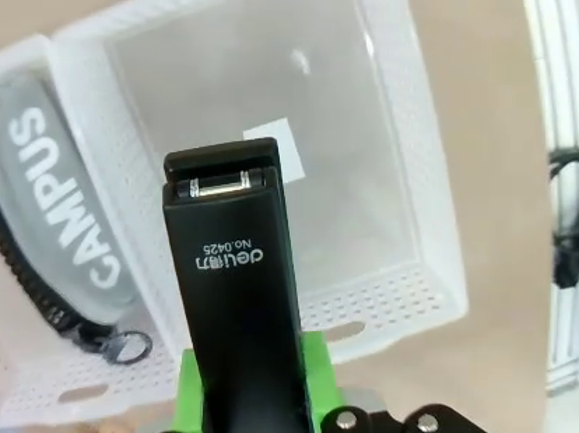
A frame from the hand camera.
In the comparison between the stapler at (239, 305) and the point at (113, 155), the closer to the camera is the stapler at (239, 305).
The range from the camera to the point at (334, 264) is 43.2 centimetres.
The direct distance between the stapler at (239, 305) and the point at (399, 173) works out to 31.0 centimetres.
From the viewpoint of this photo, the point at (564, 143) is 55.7 centimetres away.
